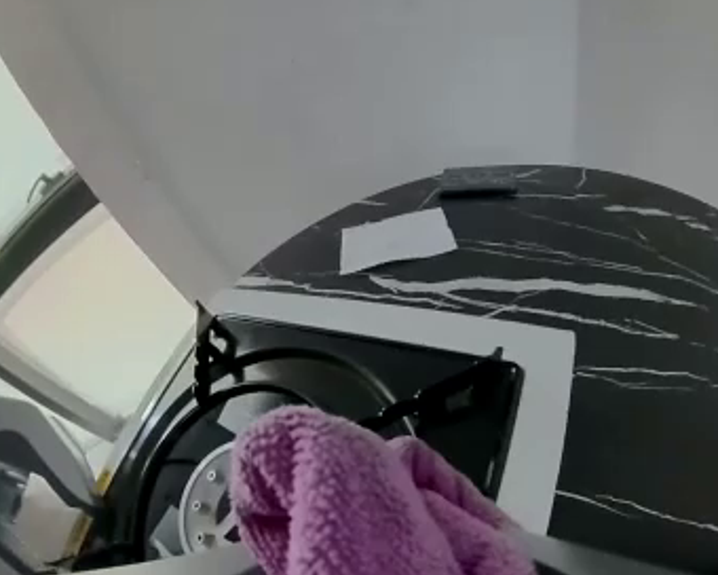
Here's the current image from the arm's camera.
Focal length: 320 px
Compare the depth of the point at 459,223 and the cloth at 374,573. Which is farther?
Answer: the point at 459,223
Tell me which of the point at 543,96 and the point at 216,106 is more distant from the lens.
Answer: the point at 543,96
Distance of the point at 579,385 from the lens, in millimeters?
Answer: 180 millimetres
Out of the point at 125,461 and the point at 556,212, which is closer in?
Answer: the point at 125,461
What's the depth of the point at 332,358 in this frame, in millimeters?
Answer: 160 millimetres
Estimate the true distance between the cloth at 374,573 and the point at 216,106. Measure in millimeters.
Answer: 646 millimetres
